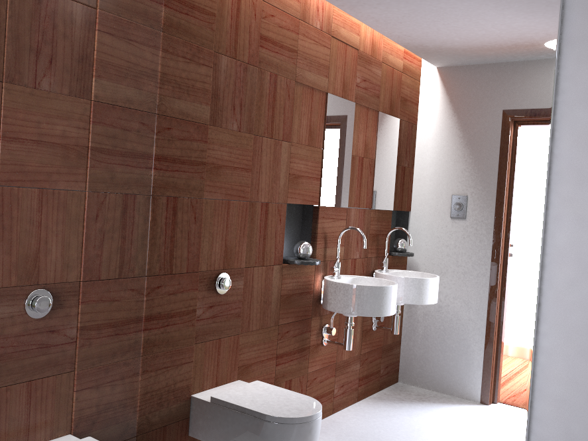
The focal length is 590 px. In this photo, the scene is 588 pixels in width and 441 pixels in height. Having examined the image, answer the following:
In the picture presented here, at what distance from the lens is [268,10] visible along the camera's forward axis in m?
1.97

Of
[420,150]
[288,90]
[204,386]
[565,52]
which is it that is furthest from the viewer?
[204,386]

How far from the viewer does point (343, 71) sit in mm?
1804

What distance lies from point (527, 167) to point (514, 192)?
7 centimetres

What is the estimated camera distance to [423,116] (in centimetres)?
165

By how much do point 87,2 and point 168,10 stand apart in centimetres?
34

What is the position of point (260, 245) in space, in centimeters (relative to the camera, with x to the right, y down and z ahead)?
(-11, 8, 198)

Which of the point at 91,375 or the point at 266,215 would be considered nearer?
the point at 266,215

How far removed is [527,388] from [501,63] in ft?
2.72

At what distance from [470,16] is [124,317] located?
62.2 inches

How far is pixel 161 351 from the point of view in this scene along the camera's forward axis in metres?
2.24

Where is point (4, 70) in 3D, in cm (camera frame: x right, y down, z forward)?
(-88, -46, 178)

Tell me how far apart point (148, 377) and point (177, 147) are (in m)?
0.90

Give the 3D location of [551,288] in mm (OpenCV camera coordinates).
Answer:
(641, 168, 1479)

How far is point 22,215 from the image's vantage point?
6.11ft

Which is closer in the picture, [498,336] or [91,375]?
[498,336]

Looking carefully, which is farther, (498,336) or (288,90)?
(288,90)

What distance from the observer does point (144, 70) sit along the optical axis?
2211 mm

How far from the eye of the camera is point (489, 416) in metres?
1.54

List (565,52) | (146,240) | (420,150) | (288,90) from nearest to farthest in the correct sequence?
(565,52), (420,150), (288,90), (146,240)

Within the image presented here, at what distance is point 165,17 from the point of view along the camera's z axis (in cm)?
226

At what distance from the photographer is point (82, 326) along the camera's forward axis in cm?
207

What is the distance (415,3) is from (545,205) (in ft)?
2.21
